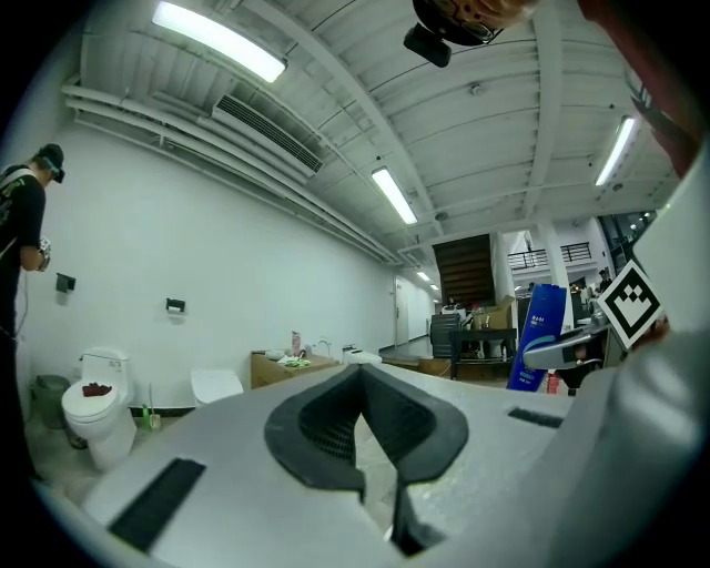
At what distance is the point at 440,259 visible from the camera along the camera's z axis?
3.90m

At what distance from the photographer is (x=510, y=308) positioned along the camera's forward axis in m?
2.34

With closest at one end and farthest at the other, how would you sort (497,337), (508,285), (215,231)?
1. (215,231)
2. (497,337)
3. (508,285)

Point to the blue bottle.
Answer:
(536, 335)

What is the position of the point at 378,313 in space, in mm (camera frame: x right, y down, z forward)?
(556, 798, 3941)

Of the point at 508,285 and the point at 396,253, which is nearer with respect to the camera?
the point at 508,285

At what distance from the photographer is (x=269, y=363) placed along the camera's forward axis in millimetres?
1298

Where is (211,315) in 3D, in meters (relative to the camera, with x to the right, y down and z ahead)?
(-1.412, 0.349, 1.325)

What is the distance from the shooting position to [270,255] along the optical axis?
1.95 m

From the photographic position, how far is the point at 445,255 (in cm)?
377.1

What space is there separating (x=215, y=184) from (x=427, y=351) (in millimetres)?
7824

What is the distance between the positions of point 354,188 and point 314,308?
6.170 ft

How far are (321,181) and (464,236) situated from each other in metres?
2.87

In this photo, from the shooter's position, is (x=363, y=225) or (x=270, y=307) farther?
(x=363, y=225)

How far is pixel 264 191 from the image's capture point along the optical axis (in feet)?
6.34

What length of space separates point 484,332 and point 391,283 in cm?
286.5

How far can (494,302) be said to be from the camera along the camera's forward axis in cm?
375.0

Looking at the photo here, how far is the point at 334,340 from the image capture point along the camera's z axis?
8.706 feet
